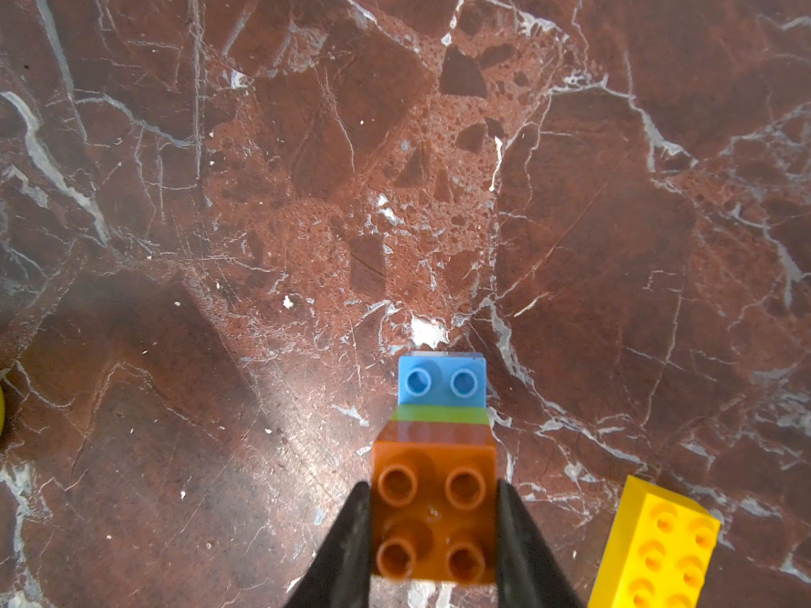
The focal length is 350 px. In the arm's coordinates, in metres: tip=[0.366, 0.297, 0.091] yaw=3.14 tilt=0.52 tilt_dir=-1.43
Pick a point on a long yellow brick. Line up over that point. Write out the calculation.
Long yellow brick: at (653, 550)
Spot straight below the gripper: (433, 497)
Error right in the picture ≈ 0.089 m
Error up in the picture ≈ -0.048 m
Picture right, in the arm's axes = (cos(yaw), sin(yaw)) = (cos(3.14), sin(3.14)) = (-1.000, 0.002)
Picture up, in the arm's axes = (-sin(yaw), cos(yaw)) = (-0.002, -1.000)
Move = error right × picture right + error up × picture up = 0.089 × (-1.000, 0.002) + (-0.048) × (-0.002, -1.000) = (-0.089, 0.048) m
Target = tip + move = (0.366, 0.297) + (-0.089, 0.048) = (0.277, 0.345) m
Length of the move = √((-0.089)² + 0.048²) = 0.101 m
Lined up to begin with (within 0.02 m)? 0.101 ≥ 0.02, so no
